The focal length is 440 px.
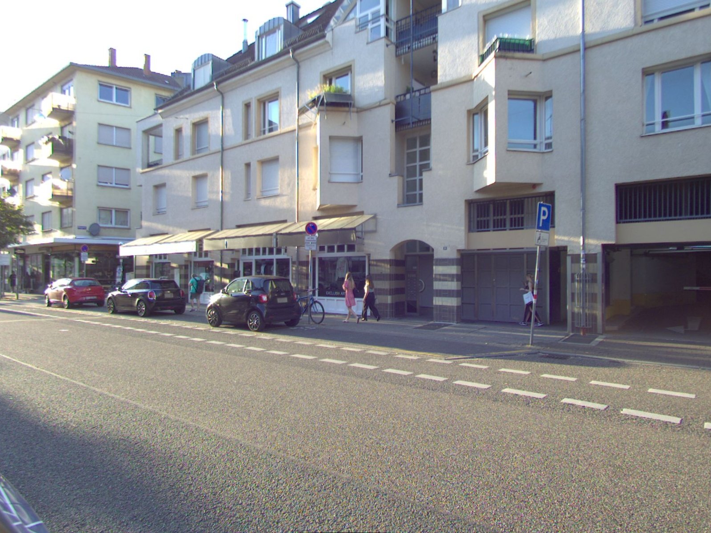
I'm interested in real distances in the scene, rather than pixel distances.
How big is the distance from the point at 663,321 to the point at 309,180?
13254mm

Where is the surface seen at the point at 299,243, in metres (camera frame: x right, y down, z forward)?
(-2.09, -0.84, 16.42)

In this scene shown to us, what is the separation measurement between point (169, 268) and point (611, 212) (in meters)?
22.1

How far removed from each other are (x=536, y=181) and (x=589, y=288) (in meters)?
3.14

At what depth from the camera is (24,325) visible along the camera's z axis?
13311 millimetres

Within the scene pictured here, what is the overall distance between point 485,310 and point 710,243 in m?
6.20

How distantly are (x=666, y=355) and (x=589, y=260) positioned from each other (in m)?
3.35

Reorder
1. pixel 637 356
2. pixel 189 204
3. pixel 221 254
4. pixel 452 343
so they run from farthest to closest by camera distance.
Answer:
pixel 189 204 → pixel 221 254 → pixel 452 343 → pixel 637 356

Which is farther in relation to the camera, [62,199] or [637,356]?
[62,199]

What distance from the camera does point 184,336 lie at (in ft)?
36.8

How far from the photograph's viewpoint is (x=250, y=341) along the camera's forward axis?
10.8 m

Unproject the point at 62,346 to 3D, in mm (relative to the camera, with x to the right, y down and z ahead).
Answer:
(-6078, 1614, 9119)

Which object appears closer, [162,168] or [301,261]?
[301,261]

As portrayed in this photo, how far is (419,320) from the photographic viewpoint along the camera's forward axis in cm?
1495

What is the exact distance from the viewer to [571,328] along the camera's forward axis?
1282 cm

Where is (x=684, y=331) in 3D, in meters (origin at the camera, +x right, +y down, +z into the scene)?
(8.71, 1.67, 11.89)

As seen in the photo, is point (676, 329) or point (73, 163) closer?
point (676, 329)

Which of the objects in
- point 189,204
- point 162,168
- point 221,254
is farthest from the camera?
point 162,168

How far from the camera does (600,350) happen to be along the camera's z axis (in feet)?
30.9

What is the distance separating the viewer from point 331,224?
16.3m

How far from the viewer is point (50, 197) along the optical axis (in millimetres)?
31145

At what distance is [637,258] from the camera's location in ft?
61.7

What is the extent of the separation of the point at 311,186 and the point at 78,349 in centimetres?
1073
